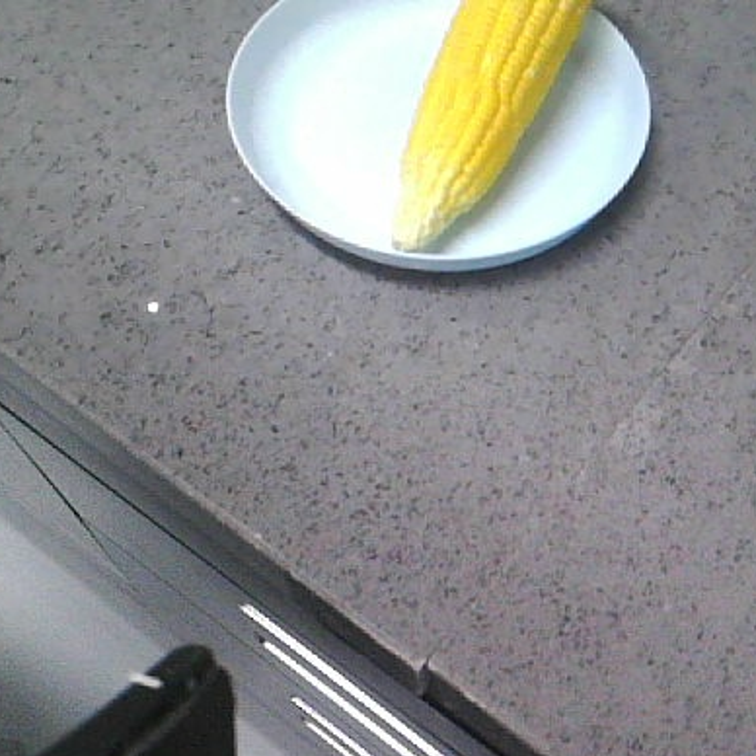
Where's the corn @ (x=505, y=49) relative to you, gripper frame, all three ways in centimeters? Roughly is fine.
0 to the left; 8 up; 32 forward

